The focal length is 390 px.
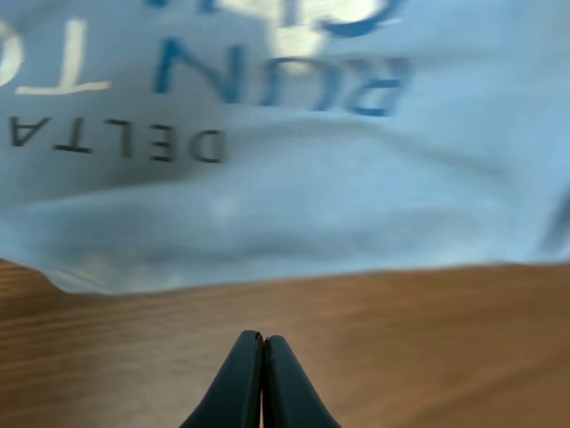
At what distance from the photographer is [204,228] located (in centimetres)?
17.2

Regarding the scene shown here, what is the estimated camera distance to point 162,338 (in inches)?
6.94

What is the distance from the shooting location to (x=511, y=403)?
0.811 feet

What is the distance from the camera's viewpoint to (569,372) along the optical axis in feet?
0.841

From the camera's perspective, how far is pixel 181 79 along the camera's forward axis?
158mm

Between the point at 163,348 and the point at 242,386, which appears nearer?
the point at 242,386

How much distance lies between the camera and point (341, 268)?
19.5cm

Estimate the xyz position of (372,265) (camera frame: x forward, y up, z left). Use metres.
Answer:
(0.200, -0.026, -0.044)

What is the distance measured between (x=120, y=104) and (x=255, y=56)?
6.0 centimetres

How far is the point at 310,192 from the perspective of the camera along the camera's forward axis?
18.3 centimetres

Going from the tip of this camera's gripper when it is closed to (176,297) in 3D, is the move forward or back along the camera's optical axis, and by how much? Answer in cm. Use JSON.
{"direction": "forward", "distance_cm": 8.0}

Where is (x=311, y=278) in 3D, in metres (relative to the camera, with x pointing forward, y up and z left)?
(0.192, -0.032, -0.013)

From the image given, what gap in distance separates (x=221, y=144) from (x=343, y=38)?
0.239 ft

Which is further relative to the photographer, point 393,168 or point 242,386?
point 393,168

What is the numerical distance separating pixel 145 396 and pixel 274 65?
164 mm

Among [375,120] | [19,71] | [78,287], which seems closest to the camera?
[19,71]

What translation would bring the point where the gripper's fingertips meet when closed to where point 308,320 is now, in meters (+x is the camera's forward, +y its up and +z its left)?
(0.101, -0.020, -0.018)

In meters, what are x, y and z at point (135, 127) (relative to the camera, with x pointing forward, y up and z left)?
(0.156, 0.035, 0.061)

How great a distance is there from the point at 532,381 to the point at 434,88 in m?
0.195

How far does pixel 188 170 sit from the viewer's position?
0.165m

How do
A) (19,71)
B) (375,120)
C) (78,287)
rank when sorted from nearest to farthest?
(19,71), (78,287), (375,120)

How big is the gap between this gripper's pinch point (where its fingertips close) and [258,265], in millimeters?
88

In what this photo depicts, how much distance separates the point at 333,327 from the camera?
201mm

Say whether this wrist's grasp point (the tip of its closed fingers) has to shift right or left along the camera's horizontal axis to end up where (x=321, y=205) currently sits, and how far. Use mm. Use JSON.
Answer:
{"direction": "right", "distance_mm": 23}

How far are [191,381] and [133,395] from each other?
0.027 m

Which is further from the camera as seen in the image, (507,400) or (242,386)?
(507,400)

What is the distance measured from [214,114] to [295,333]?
0.113 metres
